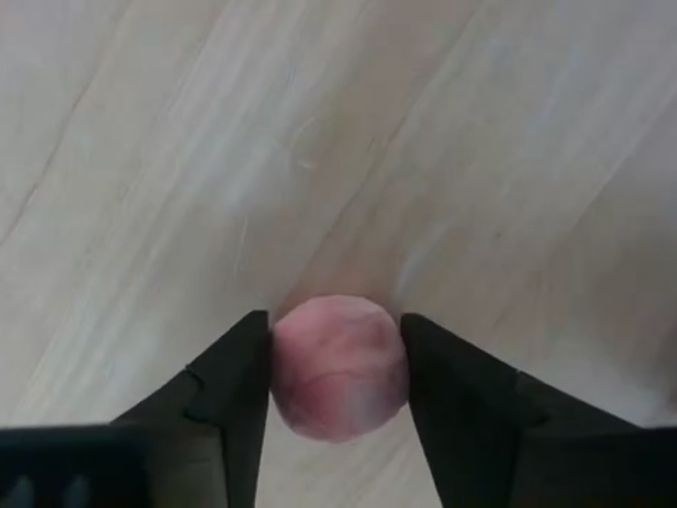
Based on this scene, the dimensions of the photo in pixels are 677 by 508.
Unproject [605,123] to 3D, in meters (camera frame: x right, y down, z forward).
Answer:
(0.058, -0.028, 0.104)

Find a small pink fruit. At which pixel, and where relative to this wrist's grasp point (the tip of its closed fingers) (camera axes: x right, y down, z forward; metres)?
(334, 369), offset (-0.002, 0.003, -0.019)

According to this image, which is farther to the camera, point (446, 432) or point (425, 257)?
point (425, 257)

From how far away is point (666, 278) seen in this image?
0.366ft

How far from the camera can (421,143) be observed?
104 millimetres

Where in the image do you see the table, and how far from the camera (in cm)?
[129,184], 10.4 cm

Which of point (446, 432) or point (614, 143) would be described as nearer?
point (446, 432)

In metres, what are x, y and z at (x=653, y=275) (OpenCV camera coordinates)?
(0.073, 0.005, 0.111)

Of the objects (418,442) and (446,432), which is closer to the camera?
(446,432)

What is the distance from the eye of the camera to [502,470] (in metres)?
0.066

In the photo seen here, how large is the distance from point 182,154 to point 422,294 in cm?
6.5

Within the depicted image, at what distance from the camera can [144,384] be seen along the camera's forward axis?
115mm

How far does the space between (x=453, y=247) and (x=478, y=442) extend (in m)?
0.048

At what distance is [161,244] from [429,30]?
3.04 inches

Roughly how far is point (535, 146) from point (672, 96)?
0.029 metres

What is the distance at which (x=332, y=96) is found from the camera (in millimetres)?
101

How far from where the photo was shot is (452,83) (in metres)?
0.101

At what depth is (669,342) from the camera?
0.377 feet

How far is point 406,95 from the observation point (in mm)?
101
